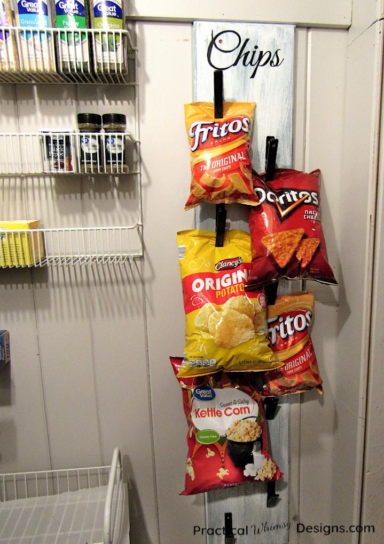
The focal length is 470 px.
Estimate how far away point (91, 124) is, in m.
0.913
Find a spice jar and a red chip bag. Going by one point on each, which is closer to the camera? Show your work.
Spice jar: at (89, 142), depth: about 90.6 cm
Red chip bag: at (224, 432), depth: about 102.1 cm
Comparison: 90.6 < 102.1
Closer to the camera: spice jar
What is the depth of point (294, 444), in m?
1.121
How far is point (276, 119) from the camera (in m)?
1.003
